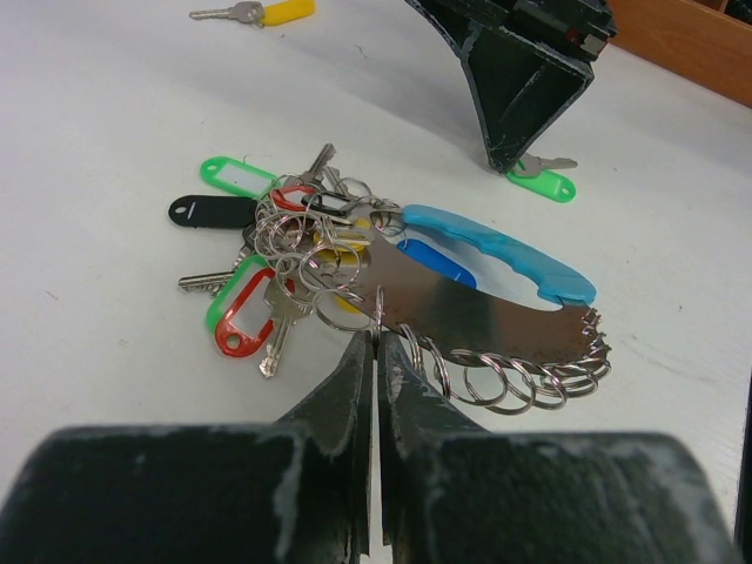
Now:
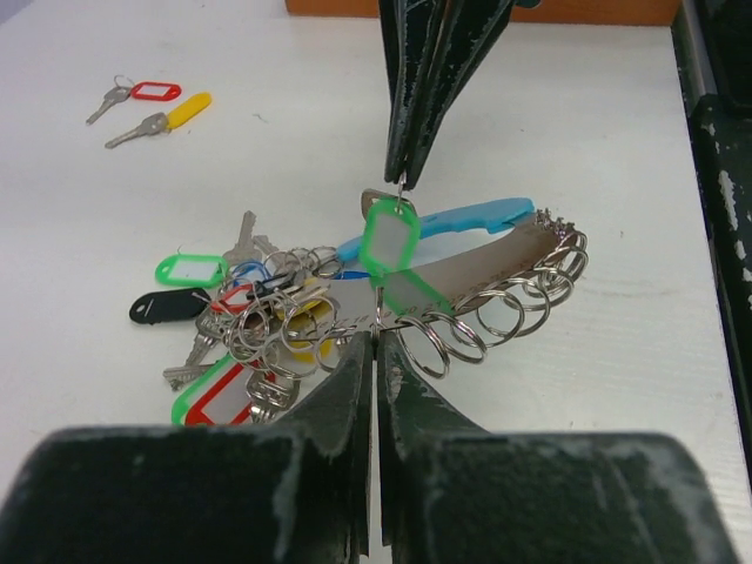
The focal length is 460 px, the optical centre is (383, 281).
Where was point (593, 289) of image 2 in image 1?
[640, 352]
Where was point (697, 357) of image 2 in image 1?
[716, 451]
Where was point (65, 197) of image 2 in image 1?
[133, 54]
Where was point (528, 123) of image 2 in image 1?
[622, 165]
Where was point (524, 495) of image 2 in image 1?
on the gripper
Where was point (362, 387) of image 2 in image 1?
on the gripper
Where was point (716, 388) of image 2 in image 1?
[725, 486]
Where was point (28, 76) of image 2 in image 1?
out of view
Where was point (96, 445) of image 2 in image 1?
on the gripper
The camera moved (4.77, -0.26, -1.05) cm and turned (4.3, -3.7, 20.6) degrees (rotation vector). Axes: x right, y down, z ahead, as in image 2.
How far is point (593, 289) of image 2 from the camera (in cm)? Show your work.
Match in image 1: (640, 352)
Lens distortion: small
Without the rotation = (640, 352) rotated by (-4.3, 3.7, -20.6) degrees = (697, 285)
Shift in x = 697 − 593 = 104 px
Pixels from centre = 697 − 383 = 314 px
Depth = (focal length × move right − pixels from centre × move ahead) ÷ shift = (460 × 4.77 − 314 × (-1.05)) ÷ 104 = (2194.2 − (-329.7)) ÷ 104 = 2523.9 ÷ 104 = 24.3 cm
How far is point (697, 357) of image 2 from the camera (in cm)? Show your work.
Match in image 1: (716, 451)
Lens distortion: small
Without the rotation = (716, 451) rotated by (-4.3, 3.7, -20.6) degrees = (820, 356)
Shift in x = 820 − 697 = 123 px
Pixels from centre = 820 − 383 = 437 px
Depth = (focal length × move right − pixels from centre × move ahead) ÷ shift = (460 × 4.77 − 437 × (-1.05)) ÷ 123 = (2194.2 − (-458.85)) ÷ 123 = 2653.05 ÷ 123 = 21.6 cm
